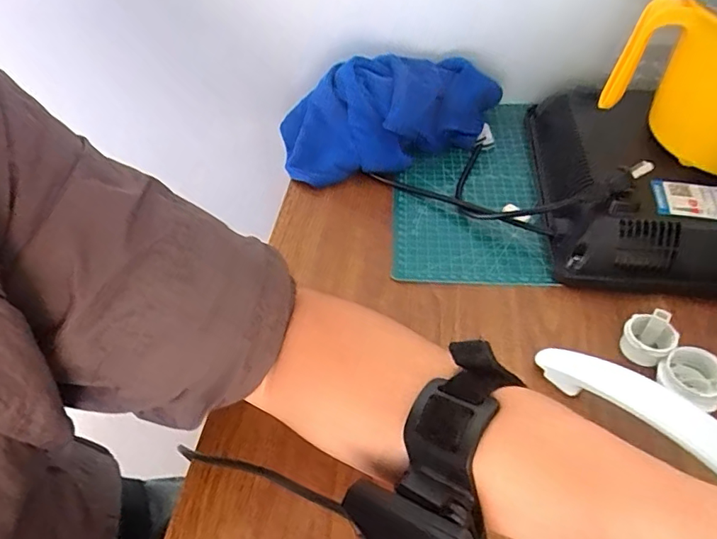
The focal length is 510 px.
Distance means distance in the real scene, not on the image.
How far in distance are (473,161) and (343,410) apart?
0.394 m

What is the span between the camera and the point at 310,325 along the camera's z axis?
297 mm

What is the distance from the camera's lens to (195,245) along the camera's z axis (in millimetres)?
270

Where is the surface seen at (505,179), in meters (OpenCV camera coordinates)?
(0.155, -0.095, 0.541)

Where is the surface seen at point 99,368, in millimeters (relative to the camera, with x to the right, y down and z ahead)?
(-130, 50, 259)

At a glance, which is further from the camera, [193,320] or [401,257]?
[401,257]

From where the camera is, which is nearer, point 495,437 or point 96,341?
point 495,437

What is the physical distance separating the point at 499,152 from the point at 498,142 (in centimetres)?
1.7

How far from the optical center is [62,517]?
0.366 m

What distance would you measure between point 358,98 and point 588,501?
0.442 m

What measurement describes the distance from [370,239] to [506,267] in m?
0.126

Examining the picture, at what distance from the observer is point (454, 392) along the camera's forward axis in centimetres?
22.6

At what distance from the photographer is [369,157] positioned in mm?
545

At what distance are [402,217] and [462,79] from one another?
0.611 feet

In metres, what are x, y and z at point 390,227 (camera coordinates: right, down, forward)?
(0.031, -0.040, 0.492)

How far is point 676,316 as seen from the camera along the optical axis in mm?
405

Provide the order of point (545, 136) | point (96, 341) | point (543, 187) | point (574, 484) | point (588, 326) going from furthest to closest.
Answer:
point (545, 136), point (543, 187), point (588, 326), point (96, 341), point (574, 484)

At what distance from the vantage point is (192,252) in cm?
26.6

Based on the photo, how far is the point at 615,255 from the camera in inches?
17.10

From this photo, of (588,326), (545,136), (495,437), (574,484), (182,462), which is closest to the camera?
(574,484)

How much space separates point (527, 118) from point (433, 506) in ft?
1.668

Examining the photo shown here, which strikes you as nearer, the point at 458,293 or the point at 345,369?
the point at 345,369

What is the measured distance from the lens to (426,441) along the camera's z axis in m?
0.222
